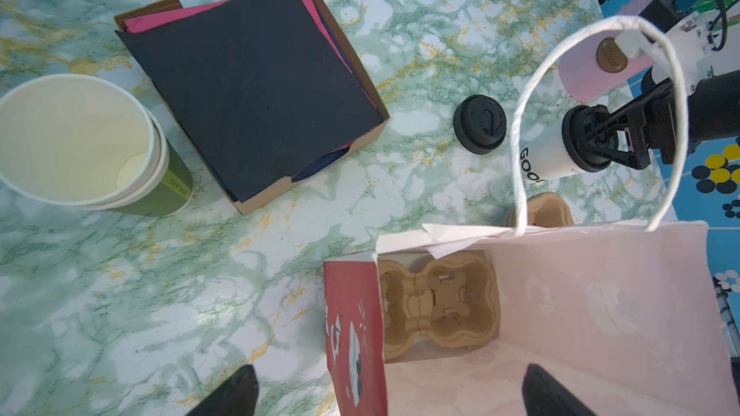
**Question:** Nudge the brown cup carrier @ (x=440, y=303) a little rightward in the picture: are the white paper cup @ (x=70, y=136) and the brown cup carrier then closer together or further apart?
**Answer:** further apart

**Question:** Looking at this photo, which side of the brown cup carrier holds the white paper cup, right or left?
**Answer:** left

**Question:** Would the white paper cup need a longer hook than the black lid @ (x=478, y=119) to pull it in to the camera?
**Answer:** no

